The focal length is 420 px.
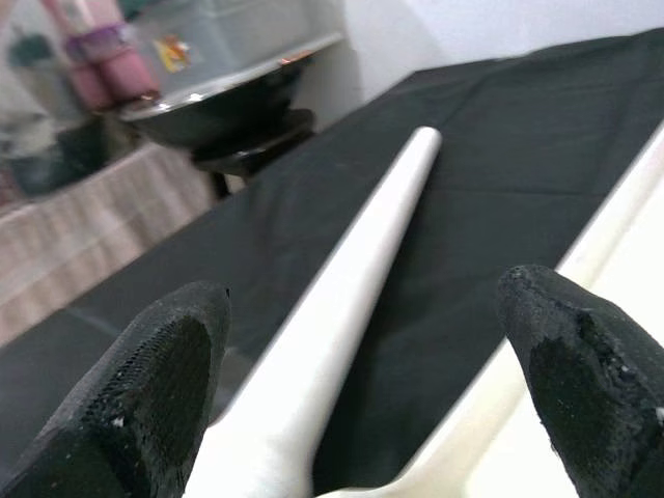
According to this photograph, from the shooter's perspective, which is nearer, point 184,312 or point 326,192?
point 184,312

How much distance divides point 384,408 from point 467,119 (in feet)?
1.215

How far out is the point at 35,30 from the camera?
82.6cm

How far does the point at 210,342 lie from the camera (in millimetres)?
85

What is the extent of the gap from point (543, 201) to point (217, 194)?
0.726 metres

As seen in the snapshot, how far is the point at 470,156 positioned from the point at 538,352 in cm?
32.8

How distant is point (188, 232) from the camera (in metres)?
0.421

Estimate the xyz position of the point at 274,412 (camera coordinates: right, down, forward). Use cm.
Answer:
(-2.2, 6.4, 16.1)

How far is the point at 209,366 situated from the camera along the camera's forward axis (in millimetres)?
86

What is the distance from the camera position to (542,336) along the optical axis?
0.265 feet

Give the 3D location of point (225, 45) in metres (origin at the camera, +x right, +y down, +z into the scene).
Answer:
(-0.166, -0.312, 0.661)

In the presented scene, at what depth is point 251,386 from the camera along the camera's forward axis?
17.6 cm

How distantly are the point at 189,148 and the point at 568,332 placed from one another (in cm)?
80.5

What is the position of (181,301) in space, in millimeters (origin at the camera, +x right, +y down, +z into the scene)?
(-29, 11, 82)

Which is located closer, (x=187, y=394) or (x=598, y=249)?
(x=187, y=394)

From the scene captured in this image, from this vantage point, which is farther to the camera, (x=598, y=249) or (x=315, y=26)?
(x=315, y=26)

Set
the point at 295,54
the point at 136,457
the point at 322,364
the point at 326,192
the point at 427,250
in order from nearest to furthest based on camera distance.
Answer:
1. the point at 136,457
2. the point at 322,364
3. the point at 427,250
4. the point at 326,192
5. the point at 295,54

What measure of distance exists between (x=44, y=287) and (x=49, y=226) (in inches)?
4.54

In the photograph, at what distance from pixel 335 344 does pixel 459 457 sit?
0.225 ft

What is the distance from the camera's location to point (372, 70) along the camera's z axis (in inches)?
32.87

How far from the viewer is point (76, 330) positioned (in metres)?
0.325

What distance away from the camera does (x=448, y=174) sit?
0.363 metres

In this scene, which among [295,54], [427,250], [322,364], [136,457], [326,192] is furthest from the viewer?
[295,54]
